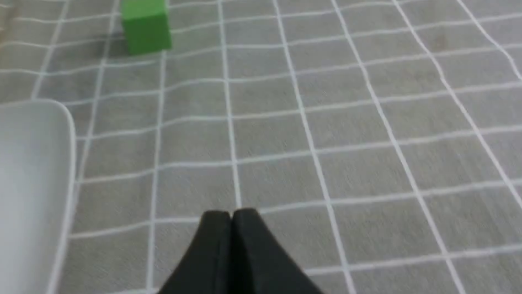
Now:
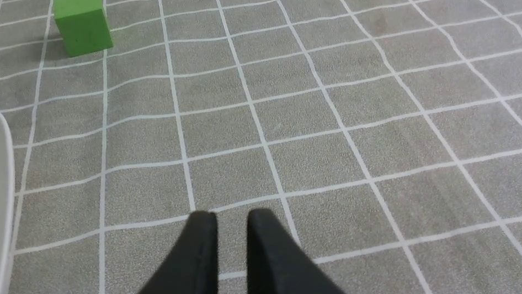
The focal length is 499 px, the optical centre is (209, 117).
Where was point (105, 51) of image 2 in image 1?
[164, 52]
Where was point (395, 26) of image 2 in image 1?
[455, 43]
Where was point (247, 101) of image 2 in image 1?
[299, 109]
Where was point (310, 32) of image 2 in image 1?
[368, 45]
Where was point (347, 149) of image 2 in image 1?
[397, 162]
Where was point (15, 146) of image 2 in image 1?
[77, 139]
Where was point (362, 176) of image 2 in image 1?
[409, 189]
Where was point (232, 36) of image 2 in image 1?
[288, 44]
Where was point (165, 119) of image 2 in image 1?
[217, 121]
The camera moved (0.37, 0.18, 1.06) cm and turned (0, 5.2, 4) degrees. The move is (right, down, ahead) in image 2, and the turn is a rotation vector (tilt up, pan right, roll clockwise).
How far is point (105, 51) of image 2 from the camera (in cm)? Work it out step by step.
Same point in image 1: (164, 52)
Lens distortion: small
Without the rotation = (164, 52) rotated by (0, -5.2, -4) degrees = (113, 56)
Disparity in x = 113 - 105 = 8 px, too small to triangulate
Depth ≈ 38.7 cm
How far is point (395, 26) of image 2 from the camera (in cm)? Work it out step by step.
Same point in image 1: (455, 43)
Lens distortion: small
Without the rotation = (455, 43) rotated by (0, -5.2, -4) degrees = (396, 31)
Disparity in y = 31 - 26 = 5 px, too small to triangulate
Depth ≈ 37.0 cm
